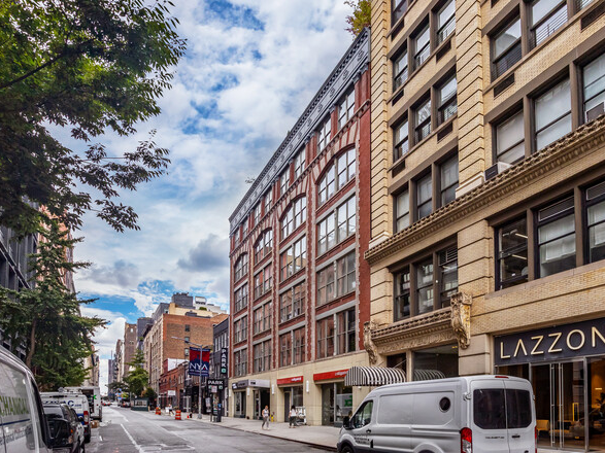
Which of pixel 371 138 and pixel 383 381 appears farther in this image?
pixel 371 138

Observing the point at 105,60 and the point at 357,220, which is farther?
the point at 357,220

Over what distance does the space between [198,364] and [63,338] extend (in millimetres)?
28224

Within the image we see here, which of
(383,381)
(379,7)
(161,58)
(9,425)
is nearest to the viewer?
(9,425)

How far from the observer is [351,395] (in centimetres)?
3277

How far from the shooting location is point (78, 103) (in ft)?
38.1

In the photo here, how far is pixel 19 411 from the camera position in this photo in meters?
5.98

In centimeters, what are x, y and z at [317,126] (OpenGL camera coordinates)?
(105, 684, -4160)

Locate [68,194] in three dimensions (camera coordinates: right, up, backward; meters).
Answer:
(-4.67, 0.65, -12.16)

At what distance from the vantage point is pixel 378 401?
585 inches

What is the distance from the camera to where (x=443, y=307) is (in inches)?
932

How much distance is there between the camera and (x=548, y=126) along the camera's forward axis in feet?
61.5

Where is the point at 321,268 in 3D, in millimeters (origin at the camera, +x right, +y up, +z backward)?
(1191, -2679, -39195)

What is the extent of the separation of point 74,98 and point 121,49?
50.8 inches

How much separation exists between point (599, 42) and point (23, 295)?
2923 centimetres

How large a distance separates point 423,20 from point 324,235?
16.1 meters

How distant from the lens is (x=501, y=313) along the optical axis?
19.8 m

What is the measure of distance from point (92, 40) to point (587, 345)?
14284 mm

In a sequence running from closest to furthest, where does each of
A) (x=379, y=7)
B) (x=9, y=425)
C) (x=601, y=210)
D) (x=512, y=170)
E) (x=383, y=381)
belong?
(x=9, y=425), (x=601, y=210), (x=512, y=170), (x=383, y=381), (x=379, y=7)

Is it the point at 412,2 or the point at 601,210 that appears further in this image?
the point at 412,2

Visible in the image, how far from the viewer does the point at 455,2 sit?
25.1 meters

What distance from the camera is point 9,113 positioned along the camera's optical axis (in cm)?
1059

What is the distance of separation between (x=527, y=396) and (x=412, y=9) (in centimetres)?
2075
